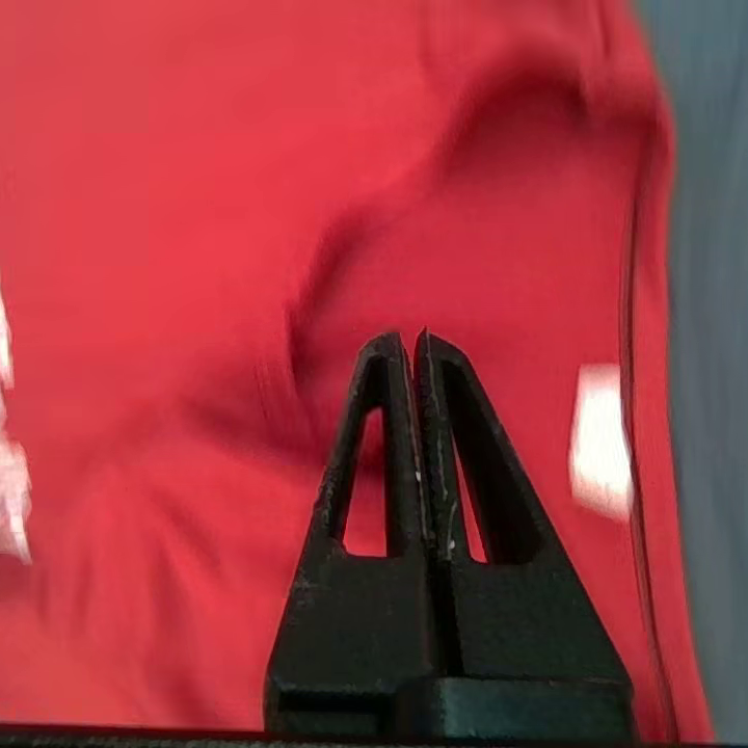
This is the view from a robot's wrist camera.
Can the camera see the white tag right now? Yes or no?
Yes
